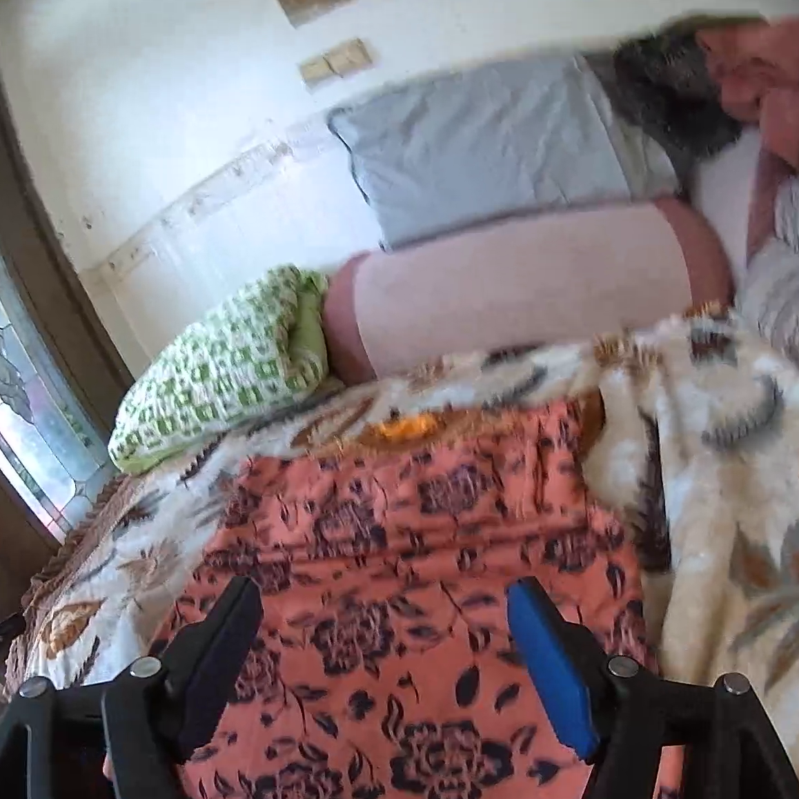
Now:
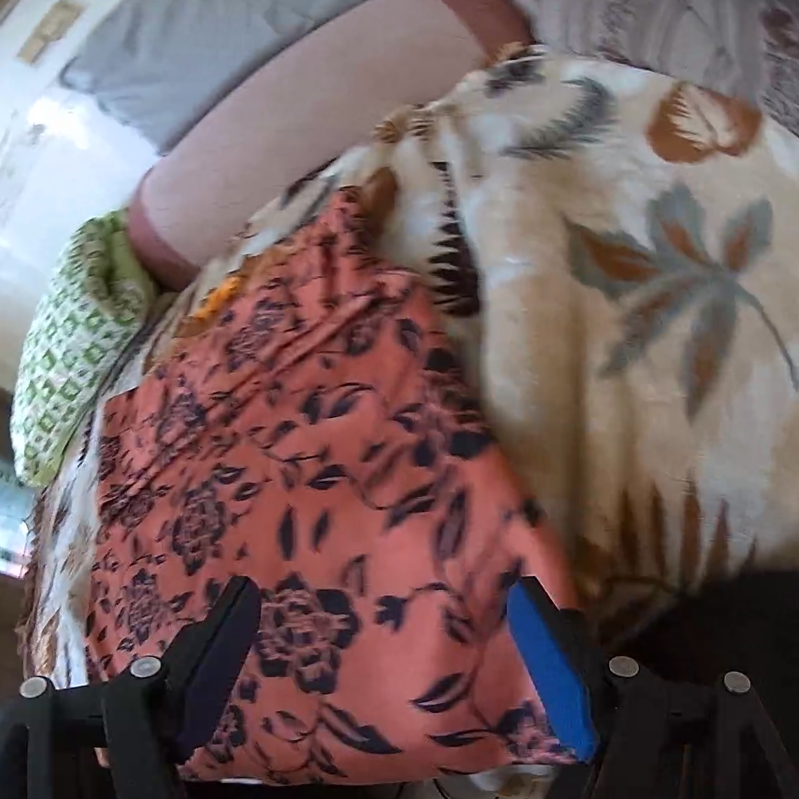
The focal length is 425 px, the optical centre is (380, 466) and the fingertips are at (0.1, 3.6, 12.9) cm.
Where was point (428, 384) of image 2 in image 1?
[626, 622]
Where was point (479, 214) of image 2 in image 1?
[685, 502]
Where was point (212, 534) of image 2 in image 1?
[370, 651]
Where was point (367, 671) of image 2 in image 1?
out of view
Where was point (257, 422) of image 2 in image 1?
[452, 579]
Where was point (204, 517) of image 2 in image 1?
[364, 632]
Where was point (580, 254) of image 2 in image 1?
[736, 557]
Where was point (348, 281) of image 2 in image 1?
[558, 494]
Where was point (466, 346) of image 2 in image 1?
[649, 599]
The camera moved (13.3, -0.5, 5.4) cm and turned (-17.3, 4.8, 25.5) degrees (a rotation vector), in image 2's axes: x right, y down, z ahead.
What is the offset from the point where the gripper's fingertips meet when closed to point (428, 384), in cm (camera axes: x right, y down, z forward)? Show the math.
Same point in image 1: (626, 622)
Lens distortion: too large to triangulate
Depth ≈ 20.4 cm
Right of the camera = (x − centre x) × depth / focal length = (428 − 380) × 20.4 / 425 = 2.3 cm
Down from the camera = (y − centre y) × depth / focal length = (384 − 466) × 20.4 / 425 = -3.9 cm
From the fingertips = (right, down, depth) − fingertips = (2.3, -3.9, 20.4) − (0.1, 3.6, 12.9) = (2.2, -7.5, 7.5) cm
Would the fingertips close on that exact spot? no
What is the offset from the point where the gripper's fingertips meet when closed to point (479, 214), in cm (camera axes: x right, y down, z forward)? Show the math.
Same point in image 1: (685, 502)
Lens distortion: too large to triangulate
Depth ≈ 21.4 cm
Right of the camera ≈ 5.9 cm
Down from the camera ≈ -14.8 cm
From the fingertips = (right, down, depth) − fingertips = (5.9, -14.8, 21.4) − (0.1, 3.6, 12.9) = (5.8, -18.4, 8.5) cm
Would the fingertips close on that exact spot? no
